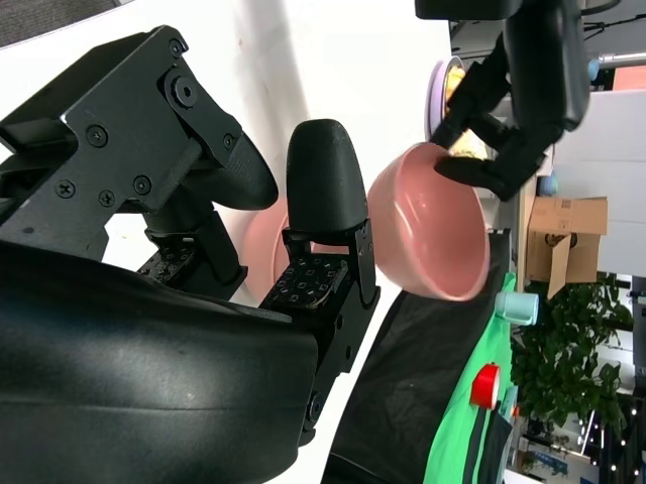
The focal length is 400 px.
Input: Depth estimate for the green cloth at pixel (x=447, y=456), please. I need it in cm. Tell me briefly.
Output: From the lens, the green cloth at pixel (x=447, y=456) is about 77.5 centimeters away.
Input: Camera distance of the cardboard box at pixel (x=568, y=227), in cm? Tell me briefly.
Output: The cardboard box at pixel (x=568, y=227) sits 175.9 centimeters from the camera.
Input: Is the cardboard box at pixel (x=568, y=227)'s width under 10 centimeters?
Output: No
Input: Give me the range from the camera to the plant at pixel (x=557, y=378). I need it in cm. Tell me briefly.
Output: From where the picture was taken, the plant at pixel (x=557, y=378) is about 337.3 centimeters away.
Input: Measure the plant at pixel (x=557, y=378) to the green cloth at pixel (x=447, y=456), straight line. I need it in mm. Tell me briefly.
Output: Straight-line distance, the plant at pixel (x=557, y=378) to the green cloth at pixel (x=447, y=456): 3215 millimeters.
